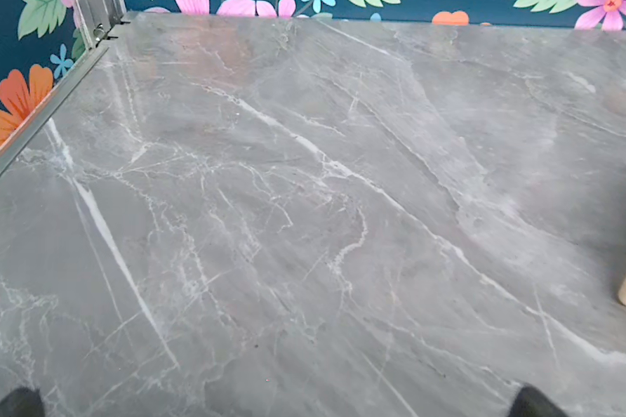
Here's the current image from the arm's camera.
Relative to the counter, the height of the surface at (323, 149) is 0.0 centimeters.
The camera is 19.1 centimeters above the counter.
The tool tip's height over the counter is 9.3 centimeters.
